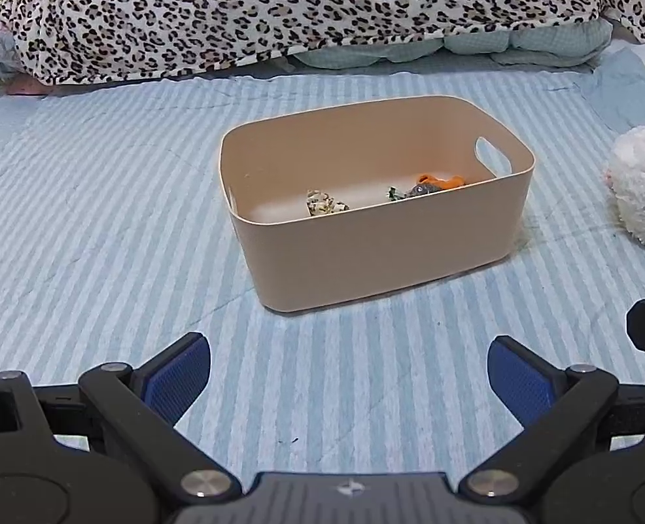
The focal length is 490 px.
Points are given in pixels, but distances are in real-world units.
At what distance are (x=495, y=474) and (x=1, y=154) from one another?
0.934 meters

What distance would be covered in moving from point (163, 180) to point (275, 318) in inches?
11.82

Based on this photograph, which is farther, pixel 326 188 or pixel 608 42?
pixel 608 42

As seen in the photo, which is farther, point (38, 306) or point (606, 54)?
point (606, 54)

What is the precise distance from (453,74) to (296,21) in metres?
0.327

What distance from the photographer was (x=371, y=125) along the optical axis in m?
0.567

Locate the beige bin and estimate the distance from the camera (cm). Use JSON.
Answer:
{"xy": [383, 247], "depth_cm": 42.5}

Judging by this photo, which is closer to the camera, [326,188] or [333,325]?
[333,325]

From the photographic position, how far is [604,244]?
0.500m

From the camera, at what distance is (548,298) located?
456 millimetres

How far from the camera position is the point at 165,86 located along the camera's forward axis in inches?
35.00

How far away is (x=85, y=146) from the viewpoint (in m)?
0.728

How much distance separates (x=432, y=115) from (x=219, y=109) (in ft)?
1.312

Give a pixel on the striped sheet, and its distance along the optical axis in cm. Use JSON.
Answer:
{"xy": [23, 214], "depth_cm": 59.8}

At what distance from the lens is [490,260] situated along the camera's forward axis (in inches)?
19.19

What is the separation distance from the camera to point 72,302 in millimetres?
480

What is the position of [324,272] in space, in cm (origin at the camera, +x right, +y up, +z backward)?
(0.2, -0.9, -42.8)

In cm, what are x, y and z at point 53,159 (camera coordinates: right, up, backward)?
(-44.8, 16.0, -70.8)

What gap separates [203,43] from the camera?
856mm
